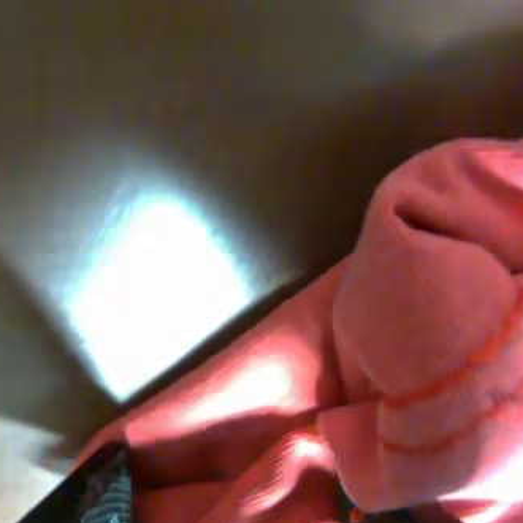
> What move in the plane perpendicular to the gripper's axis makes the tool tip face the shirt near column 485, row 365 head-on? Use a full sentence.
The lateral and vertical move bringing the gripper in line with the shirt near column 485, row 365 is 3.3 cm to the right and 3.4 cm up.
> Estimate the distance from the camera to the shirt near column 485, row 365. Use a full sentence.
By my estimate, the shirt near column 485, row 365 is 6.6 cm from the camera.
